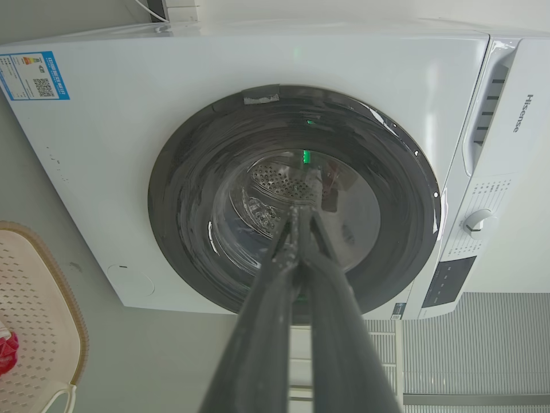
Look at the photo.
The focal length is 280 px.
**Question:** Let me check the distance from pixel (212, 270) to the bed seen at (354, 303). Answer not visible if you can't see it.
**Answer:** not visible

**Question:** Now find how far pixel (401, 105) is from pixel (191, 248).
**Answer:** The distance is about 43.4 cm.

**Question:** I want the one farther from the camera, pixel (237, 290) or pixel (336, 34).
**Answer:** The farther one is pixel (237, 290).

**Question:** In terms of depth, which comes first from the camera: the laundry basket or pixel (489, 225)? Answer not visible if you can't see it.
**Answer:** the laundry basket

